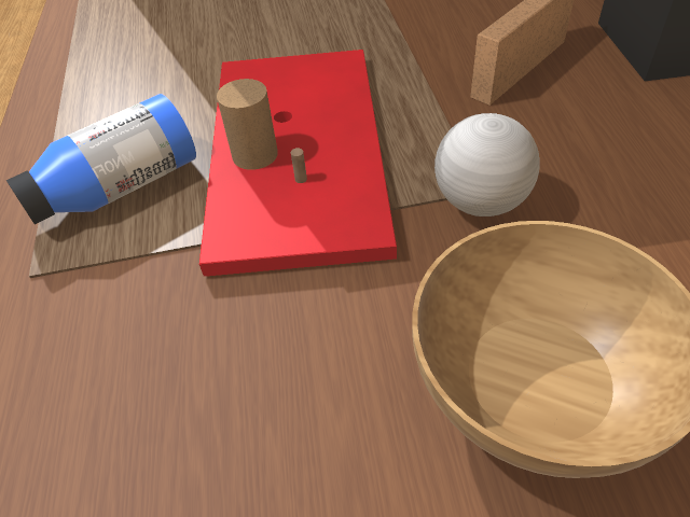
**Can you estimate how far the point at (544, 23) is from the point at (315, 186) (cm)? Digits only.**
21.8

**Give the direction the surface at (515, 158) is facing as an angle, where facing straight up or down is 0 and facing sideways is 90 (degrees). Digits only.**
48

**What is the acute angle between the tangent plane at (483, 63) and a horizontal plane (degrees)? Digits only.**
90

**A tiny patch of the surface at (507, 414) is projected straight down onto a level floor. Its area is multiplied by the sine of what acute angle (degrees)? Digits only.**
90

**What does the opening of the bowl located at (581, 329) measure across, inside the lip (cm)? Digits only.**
11.8

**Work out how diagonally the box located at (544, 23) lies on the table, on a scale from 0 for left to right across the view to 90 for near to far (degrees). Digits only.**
48

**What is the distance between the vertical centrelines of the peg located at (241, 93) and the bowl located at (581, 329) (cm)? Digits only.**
22.5

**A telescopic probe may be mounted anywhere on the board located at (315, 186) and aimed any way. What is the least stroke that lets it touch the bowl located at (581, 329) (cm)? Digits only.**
4.8

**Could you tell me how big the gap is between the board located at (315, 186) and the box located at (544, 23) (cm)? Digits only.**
7.3

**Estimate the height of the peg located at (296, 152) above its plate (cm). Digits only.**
2.2

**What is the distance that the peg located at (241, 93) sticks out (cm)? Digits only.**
4.7

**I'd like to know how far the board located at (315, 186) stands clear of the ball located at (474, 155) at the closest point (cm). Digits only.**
3.0

